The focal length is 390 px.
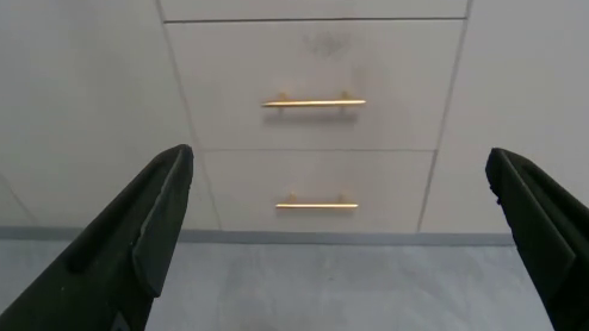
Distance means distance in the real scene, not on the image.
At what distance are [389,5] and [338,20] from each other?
7.3 cm

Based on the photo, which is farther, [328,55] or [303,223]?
[303,223]

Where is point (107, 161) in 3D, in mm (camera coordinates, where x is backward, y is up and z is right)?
(-761, 8, -355)

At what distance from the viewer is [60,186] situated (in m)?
0.822

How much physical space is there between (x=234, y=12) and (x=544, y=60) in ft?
1.519

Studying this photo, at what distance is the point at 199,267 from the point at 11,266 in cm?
42.4

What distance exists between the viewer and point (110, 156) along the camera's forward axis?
0.750 meters

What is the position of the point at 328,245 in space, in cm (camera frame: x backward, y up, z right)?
(-87.5, -18.1, 7.7)

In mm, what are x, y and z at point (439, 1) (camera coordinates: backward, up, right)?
(-520, 223, 197)

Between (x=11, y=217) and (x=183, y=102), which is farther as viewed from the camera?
(x=11, y=217)

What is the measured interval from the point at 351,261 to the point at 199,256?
0.330 meters

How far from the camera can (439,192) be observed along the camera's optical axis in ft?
2.540

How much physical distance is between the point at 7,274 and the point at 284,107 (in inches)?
28.42

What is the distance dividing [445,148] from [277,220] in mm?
387

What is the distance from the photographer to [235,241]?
0.887m

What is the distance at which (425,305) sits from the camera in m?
0.778

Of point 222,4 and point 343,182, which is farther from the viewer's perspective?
point 343,182

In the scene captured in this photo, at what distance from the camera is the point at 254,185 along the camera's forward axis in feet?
2.563

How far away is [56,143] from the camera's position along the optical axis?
73.6 centimetres

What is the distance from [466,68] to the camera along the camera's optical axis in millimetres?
585

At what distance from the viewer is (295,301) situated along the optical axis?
0.786 metres
